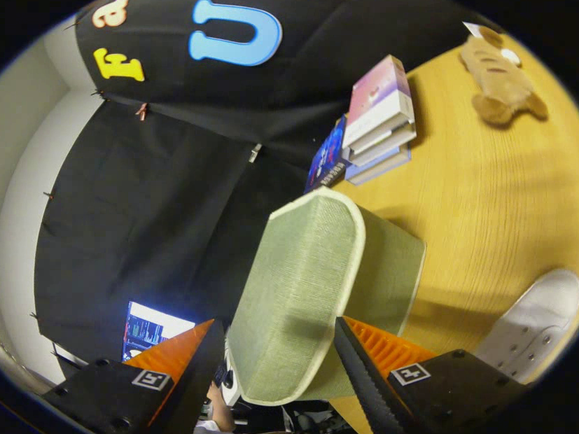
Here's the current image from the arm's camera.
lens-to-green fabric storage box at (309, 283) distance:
7.3 inches
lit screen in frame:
Y
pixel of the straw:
not in this picture
